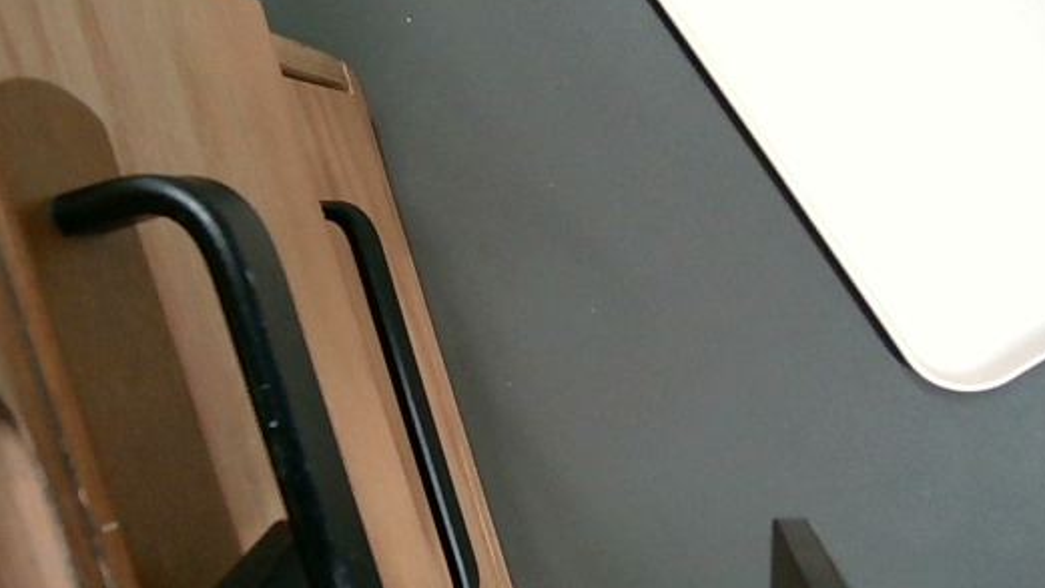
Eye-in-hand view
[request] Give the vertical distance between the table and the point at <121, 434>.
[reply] 26.8 cm
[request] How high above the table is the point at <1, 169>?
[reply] 27.3 cm
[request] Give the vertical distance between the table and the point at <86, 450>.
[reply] 27.7 cm
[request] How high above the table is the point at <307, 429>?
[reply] 27.4 cm
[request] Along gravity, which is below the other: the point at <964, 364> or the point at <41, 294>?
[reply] the point at <964, 364>
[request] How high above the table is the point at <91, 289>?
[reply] 26.3 cm
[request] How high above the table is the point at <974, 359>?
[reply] 0.0 cm
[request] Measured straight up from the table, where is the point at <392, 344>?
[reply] 10.8 cm
